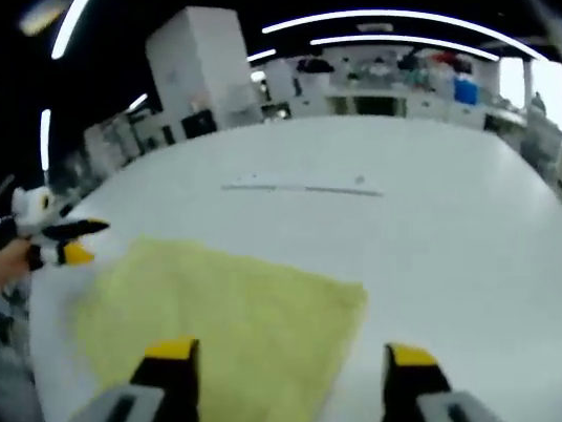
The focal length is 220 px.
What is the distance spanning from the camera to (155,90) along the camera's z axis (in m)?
2.53

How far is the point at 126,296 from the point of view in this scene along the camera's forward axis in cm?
22.5

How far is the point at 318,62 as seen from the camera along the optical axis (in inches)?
138.74

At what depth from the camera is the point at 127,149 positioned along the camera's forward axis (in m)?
4.64

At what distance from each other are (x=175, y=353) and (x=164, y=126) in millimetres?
3711

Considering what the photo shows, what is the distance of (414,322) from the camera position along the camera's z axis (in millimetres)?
135

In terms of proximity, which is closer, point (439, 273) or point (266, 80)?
point (439, 273)

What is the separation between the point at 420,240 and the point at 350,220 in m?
0.09

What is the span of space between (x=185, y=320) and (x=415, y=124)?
0.82 metres

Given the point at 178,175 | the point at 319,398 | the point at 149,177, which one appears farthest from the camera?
the point at 149,177

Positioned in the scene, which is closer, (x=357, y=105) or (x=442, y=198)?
(x=442, y=198)

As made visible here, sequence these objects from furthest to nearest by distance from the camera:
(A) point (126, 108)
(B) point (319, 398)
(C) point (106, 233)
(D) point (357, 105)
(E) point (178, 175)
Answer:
(A) point (126, 108), (D) point (357, 105), (E) point (178, 175), (C) point (106, 233), (B) point (319, 398)

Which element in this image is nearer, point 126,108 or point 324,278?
point 324,278

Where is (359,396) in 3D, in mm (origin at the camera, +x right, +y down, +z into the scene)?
(52, 121, 101)

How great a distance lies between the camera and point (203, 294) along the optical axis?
204mm

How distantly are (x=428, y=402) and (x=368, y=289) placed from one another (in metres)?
0.14

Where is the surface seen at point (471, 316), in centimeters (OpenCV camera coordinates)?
(16.2, 8.2, 11.8)

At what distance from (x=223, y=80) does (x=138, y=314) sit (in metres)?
3.00

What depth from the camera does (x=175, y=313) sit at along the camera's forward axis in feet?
0.62

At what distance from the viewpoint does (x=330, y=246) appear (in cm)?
23.2

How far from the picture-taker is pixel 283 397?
10.4cm

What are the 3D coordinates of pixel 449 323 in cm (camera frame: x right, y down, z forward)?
(13.7, 8.6, 12.2)

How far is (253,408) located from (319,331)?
0.08 m
